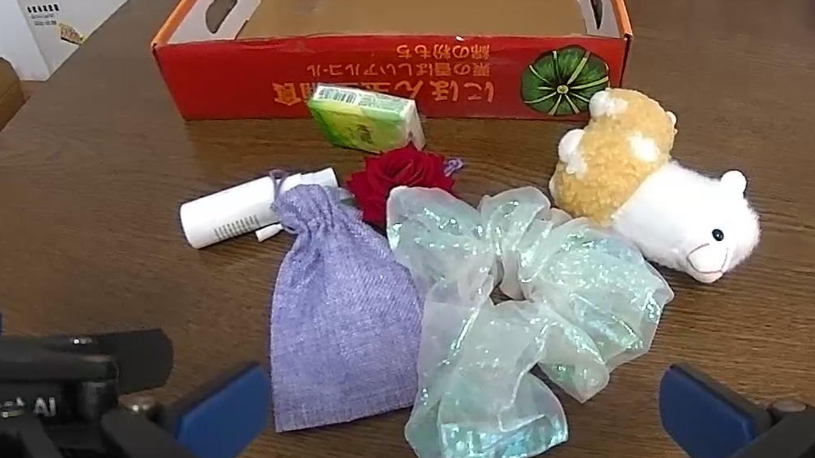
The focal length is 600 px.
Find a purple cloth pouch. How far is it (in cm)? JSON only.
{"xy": [347, 307], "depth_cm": 28.7}
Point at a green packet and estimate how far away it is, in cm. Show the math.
Position in the image: (356, 118)
Edge pixels: (309, 109), (422, 132)
Span in the image = sqrt((422 - 309)**2 + (132 - 109)**2) = 115 px
True span ~ 7.3 cm
Distance = focal length * true span / span in the image = 600 * 7.3 / 115 = 38.1 cm
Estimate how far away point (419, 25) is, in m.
0.50
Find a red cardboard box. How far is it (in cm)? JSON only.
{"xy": [459, 13], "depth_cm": 51.0}
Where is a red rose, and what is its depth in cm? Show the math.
Position in the image: (410, 165)
Edge pixels: (356, 203), (440, 156)
Span in the image = sqrt((440 - 356)**2 + (203 - 156)**2) = 96 px
True span ~ 5.5 cm
Distance = focal length * true span / span in the image = 600 * 5.5 / 96 = 34.4 cm
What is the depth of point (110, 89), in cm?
46.8
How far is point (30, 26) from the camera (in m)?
1.12
